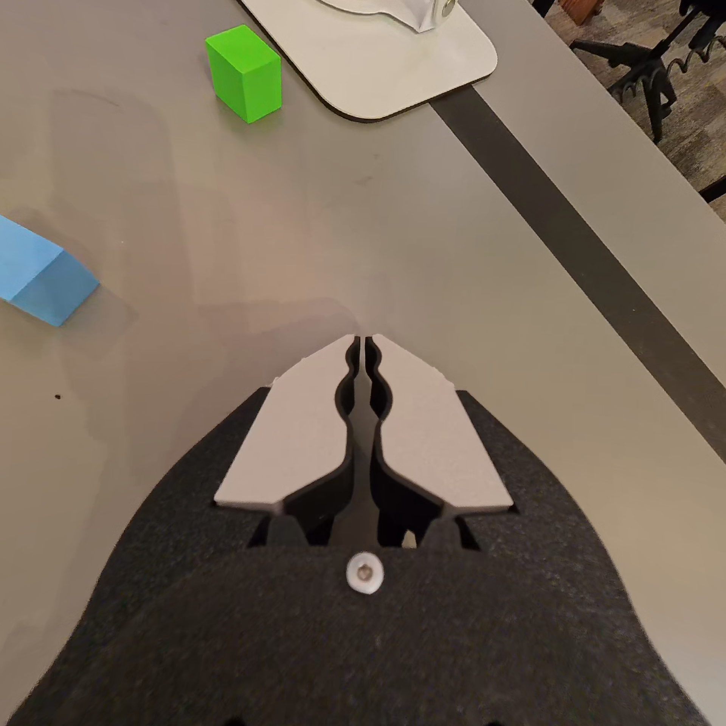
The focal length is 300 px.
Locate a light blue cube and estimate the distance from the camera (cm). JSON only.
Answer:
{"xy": [39, 271], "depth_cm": 10.7}

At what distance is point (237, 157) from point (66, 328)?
119 mm

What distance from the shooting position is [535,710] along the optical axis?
37 mm

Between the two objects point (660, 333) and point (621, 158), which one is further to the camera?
point (621, 158)

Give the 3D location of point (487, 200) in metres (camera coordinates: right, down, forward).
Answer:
(0.083, -0.108, 0.203)

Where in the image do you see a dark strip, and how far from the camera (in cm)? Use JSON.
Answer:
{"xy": [589, 243], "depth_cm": 21.7}

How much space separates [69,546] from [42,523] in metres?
0.013

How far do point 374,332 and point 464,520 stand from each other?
0.111 m

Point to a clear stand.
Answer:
[377, 59]

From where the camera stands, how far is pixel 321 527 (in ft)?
0.428

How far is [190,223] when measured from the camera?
15.1 cm

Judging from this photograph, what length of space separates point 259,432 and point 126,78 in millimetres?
212

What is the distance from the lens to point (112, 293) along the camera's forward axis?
134mm

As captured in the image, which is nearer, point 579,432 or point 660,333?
point 579,432

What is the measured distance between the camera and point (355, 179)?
0.596 feet

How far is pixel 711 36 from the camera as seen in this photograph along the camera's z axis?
1234 mm

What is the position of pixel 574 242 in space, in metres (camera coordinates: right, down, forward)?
(0.148, -0.084, 0.213)

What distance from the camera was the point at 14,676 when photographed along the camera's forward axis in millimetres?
98

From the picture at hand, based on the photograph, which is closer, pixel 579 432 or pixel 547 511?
pixel 547 511

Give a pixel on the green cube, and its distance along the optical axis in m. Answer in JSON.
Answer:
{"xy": [245, 72], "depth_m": 0.150}

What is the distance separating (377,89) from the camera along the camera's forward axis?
199 millimetres
